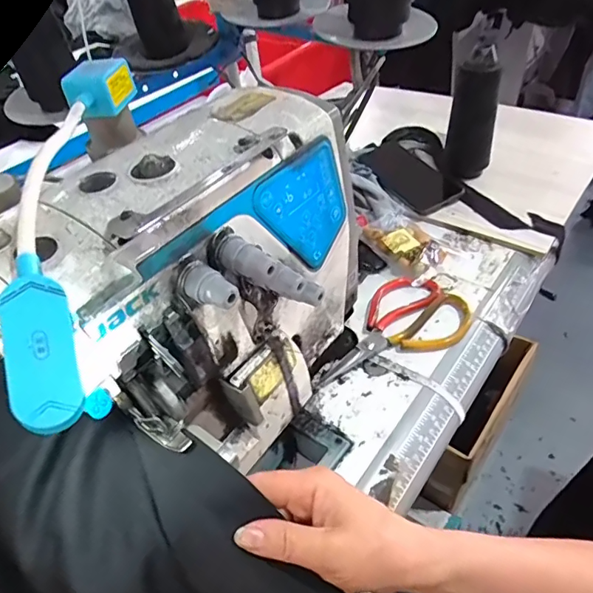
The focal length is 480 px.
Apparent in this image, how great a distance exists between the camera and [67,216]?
0.961ft

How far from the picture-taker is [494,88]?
612 millimetres

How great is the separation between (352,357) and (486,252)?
0.755ft

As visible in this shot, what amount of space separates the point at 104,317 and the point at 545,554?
0.323 metres

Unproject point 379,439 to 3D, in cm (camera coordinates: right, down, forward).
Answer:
(7.5, 12.7, 43.2)

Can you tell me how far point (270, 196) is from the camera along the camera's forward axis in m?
0.354

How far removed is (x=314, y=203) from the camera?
395 mm

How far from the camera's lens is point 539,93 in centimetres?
243.5

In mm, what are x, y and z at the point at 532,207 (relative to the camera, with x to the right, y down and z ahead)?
(307, -115, 627)

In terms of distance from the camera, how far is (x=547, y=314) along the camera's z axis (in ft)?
5.096

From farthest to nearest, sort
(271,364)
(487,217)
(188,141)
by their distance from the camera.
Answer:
1. (487,217)
2. (271,364)
3. (188,141)

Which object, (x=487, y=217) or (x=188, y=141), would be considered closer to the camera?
(x=188, y=141)

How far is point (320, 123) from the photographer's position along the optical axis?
0.383 metres

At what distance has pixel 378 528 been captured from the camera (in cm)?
29.7

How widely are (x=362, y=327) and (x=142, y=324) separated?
278 mm

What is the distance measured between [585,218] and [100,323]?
6.859 feet

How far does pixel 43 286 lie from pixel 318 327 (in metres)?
0.285

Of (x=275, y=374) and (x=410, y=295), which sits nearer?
(x=275, y=374)

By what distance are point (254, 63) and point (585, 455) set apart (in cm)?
122.4

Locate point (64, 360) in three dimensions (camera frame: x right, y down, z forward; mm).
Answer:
(-111, 31, 231)

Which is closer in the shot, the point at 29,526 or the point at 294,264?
the point at 29,526

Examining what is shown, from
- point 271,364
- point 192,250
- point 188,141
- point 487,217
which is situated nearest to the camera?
point 192,250

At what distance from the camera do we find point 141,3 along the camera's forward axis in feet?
1.735
